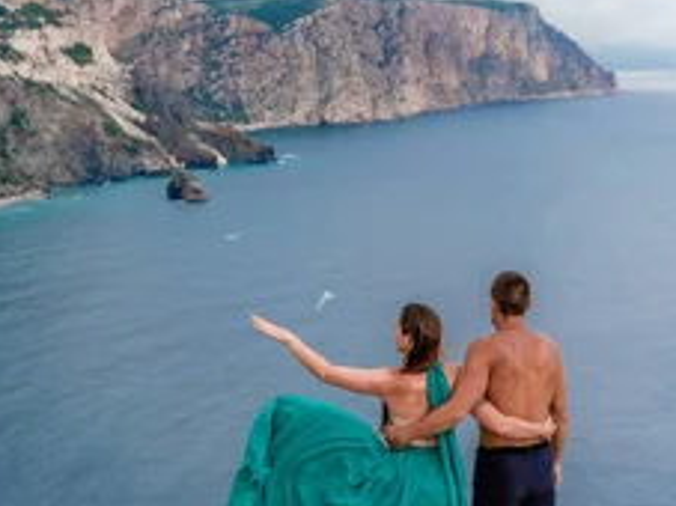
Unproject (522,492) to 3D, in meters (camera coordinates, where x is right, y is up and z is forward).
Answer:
(1.47, -1.91, 8.94)

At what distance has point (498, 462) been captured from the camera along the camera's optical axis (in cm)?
896

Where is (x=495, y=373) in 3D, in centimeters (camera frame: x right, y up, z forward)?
(122, -93, 869)

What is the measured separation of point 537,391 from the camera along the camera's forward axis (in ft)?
28.7

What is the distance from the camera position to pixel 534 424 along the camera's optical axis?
28.9 feet

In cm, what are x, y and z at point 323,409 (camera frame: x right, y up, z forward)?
(-11, -135, 988)

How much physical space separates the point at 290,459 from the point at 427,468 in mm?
1248

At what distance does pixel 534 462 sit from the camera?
8.89 metres

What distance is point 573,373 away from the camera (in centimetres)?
5480

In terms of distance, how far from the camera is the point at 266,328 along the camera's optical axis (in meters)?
9.05

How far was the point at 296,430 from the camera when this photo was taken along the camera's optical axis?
9829 mm

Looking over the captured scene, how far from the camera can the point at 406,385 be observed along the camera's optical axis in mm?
9032

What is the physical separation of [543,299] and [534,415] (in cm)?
6443

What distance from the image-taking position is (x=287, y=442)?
32.4 ft
